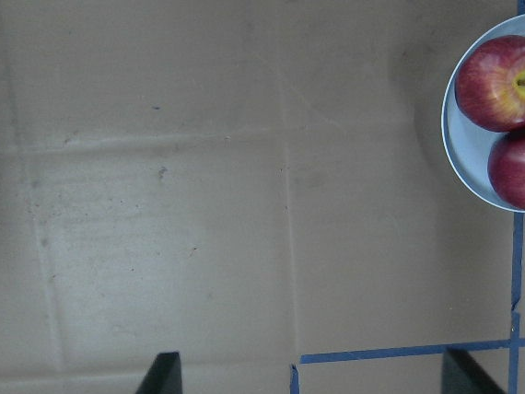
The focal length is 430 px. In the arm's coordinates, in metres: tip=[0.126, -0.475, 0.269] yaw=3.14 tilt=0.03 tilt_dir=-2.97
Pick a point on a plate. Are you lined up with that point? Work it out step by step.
Plate: at (469, 142)
Spot straight below the gripper: (284, 238)
Gap right in the image ~ 0.178 m
Gap up in the image ~ 0.091 m
Image right, in the arm's axes = (cos(yaw), sin(yaw)) = (cos(3.14), sin(3.14)) = (-1.000, 0.002)
Image up, in the arm's axes = (-sin(yaw), cos(yaw)) = (-0.002, -1.000)
Move = gap right * image right + gap up * image up = 0.178 * (-1.000, 0.002) + 0.091 * (-0.002, -1.000) = (-0.178, -0.091) m
Target = tip + move = (0.126, -0.475) + (-0.178, -0.091) = (-0.052, -0.566) m
Length of the move = sqrt((-0.178)**2 + (-0.091)**2) = 0.200 m
Lined up (within 0.02 m)? 0.200 >= 0.02, so no
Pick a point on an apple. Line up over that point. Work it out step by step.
Apple: at (507, 82)
Spot straight below the gripper: (284, 238)
Gap right in the image ~ 0.179 m
Gap up in the image ~ 0.135 m
Image right, in the arm's axes = (cos(yaw), sin(yaw)) = (cos(3.14), sin(3.14)) = (-1.000, 0.002)
Image up, in the arm's axes = (-sin(yaw), cos(yaw)) = (-0.002, -1.000)
Move = gap right * image right + gap up * image up = 0.179 * (-1.000, 0.002) + 0.135 * (-0.002, -1.000) = (-0.179, -0.135) m
Target = tip + move = (0.126, -0.475) + (-0.179, -0.135) = (-0.053, -0.610) m
Length of the move = sqrt((-0.179)**2 + (-0.135)**2) = 0.224 m
Lined up already (within 0.02 m)? 0.224 >= 0.02, so no
